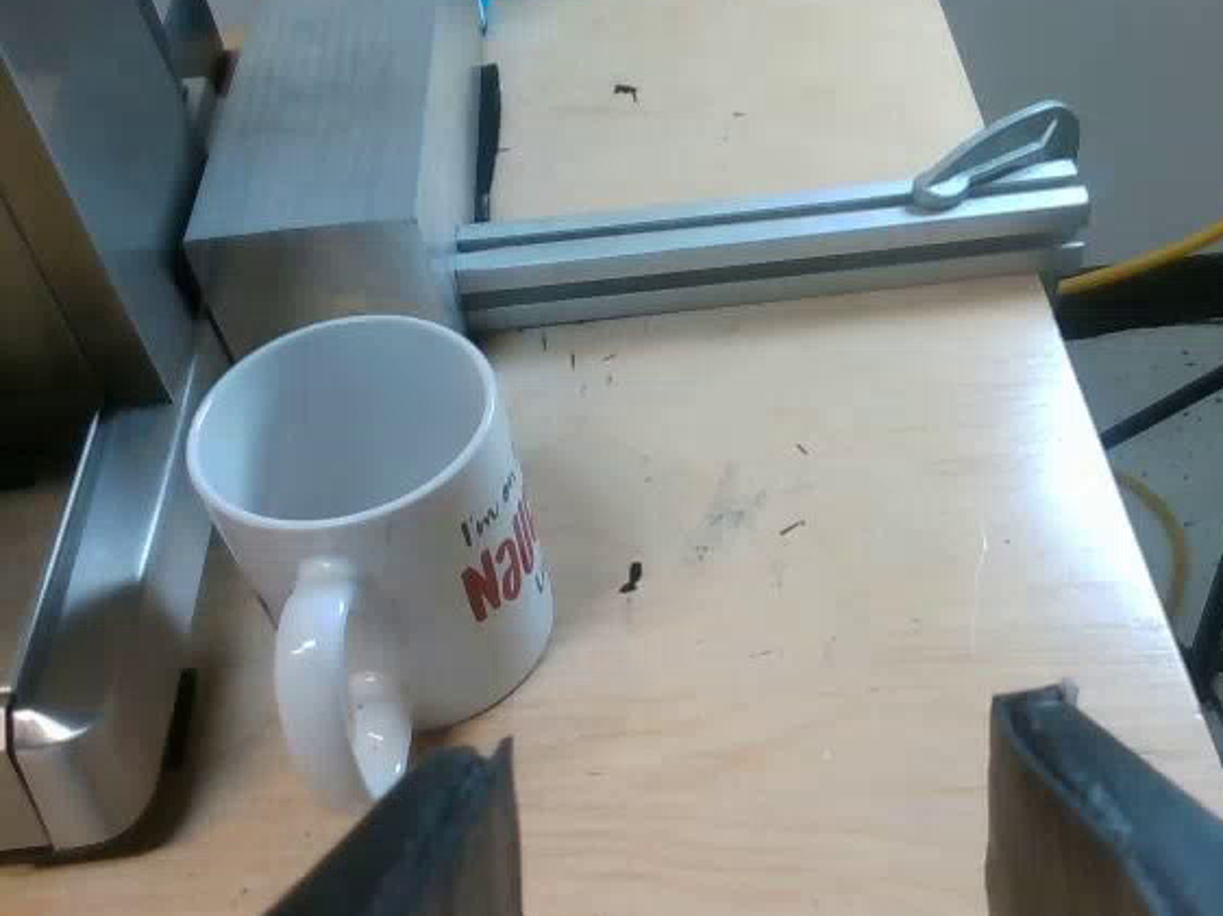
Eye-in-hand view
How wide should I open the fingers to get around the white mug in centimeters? 7.4 centimeters
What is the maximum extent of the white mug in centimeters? 12.1 centimeters
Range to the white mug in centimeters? 41.2 centimeters
